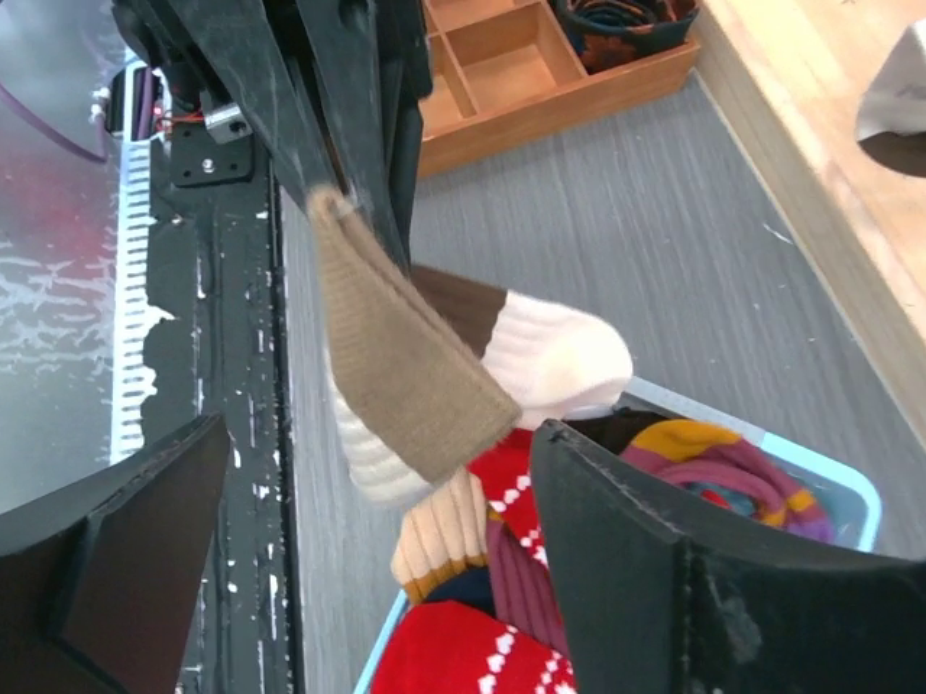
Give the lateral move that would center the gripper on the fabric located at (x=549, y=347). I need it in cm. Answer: right 6.5 centimetres
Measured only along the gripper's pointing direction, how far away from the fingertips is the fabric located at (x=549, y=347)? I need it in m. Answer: approx. 0.072 metres
